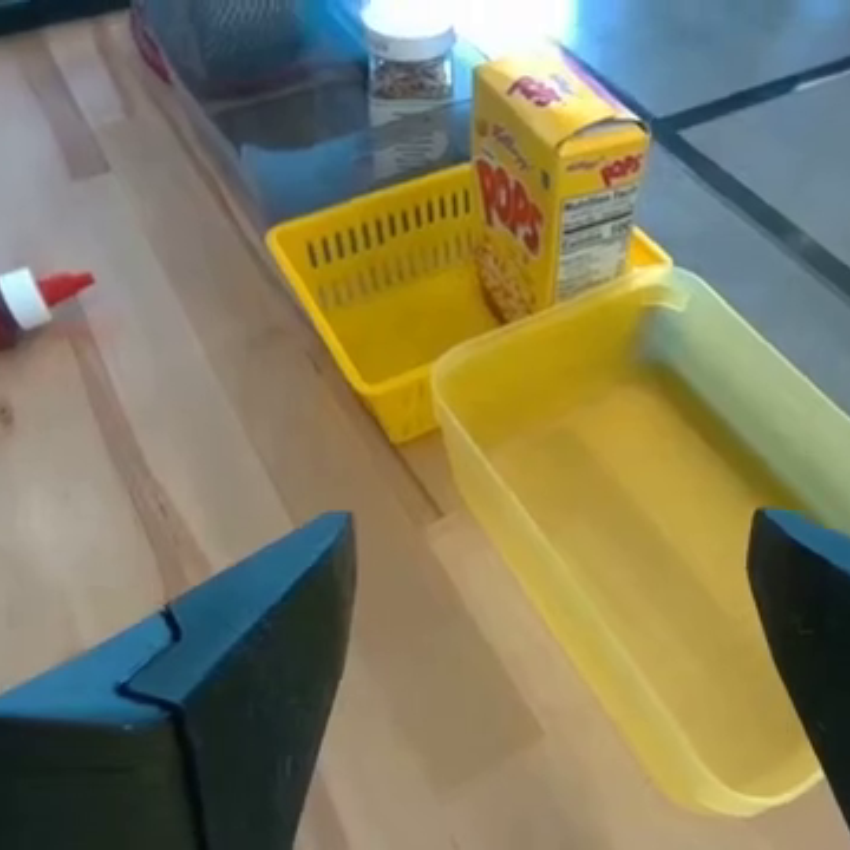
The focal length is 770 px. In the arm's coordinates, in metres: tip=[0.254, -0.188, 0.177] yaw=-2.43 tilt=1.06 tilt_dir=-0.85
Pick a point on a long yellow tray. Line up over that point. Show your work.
Long yellow tray: at (692, 544)
Going straight down, the gripper lands at: (534, 837)
Error right in the image ≈ 0.068 m
Error up in the image ≈ 0.110 m
Image right, in the arm's axes = (cos(yaw), sin(yaw)) = (cos(-2.43), sin(-2.43)) = (-0.757, -0.653)
Image up, in the arm's axes = (-sin(yaw), cos(yaw)) = (0.653, -0.757)
Move = error right × image right + error up × image up = 0.068 × (-0.757, -0.653) + 0.110 × (0.653, -0.757) = (0.020, -0.128) m
New position = tip + move = (0.254, -0.188) + (0.020, -0.128) = (0.274, -0.316) m
Length of the move = √(0.020² + (-0.128)²) = 0.130 m
Lined up before moving (within 0.02 m)? 0.130 ≥ 0.02, so no
